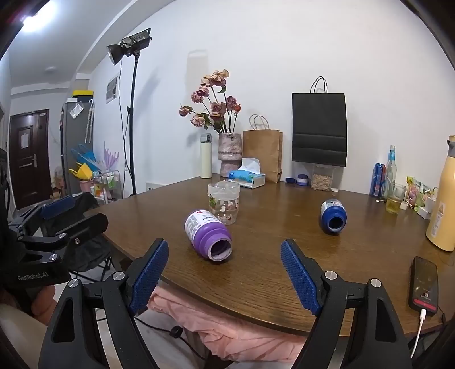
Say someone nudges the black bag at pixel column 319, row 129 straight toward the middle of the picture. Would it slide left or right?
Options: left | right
left
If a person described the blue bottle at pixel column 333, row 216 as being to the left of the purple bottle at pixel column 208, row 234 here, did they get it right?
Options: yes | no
no
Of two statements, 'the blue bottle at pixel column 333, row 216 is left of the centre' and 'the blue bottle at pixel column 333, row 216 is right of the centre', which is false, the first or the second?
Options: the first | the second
the first
